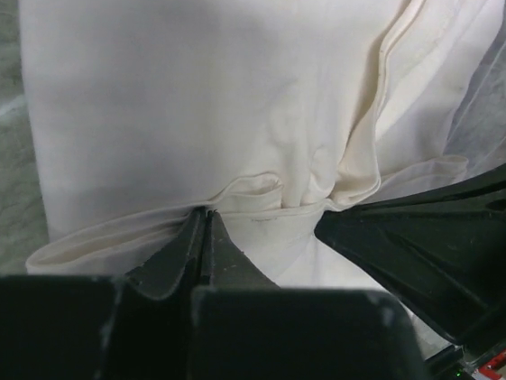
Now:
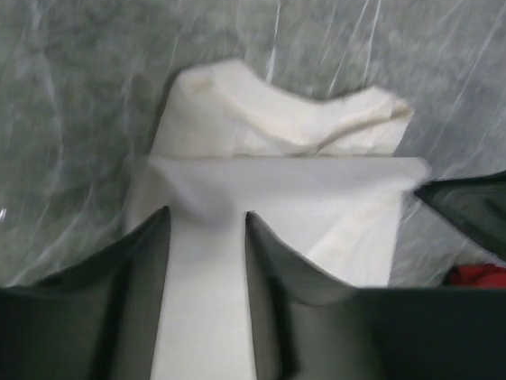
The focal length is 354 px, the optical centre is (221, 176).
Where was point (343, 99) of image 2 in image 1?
out of view
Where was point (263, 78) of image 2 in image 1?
out of view
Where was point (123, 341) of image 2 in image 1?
on the gripper
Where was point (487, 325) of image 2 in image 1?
on the gripper
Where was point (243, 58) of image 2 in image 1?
out of view
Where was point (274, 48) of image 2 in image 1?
out of view
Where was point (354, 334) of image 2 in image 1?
on the gripper
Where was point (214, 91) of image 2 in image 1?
out of view
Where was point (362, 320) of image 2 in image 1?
on the gripper
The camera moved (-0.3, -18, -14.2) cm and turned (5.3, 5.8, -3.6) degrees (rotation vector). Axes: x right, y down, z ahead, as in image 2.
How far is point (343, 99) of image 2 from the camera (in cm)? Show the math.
In image 1: out of view, so can't triangulate
Depth ≈ 26.1 cm
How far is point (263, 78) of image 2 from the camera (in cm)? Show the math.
In image 1: out of view, so can't triangulate
Depth ≈ 21.9 cm
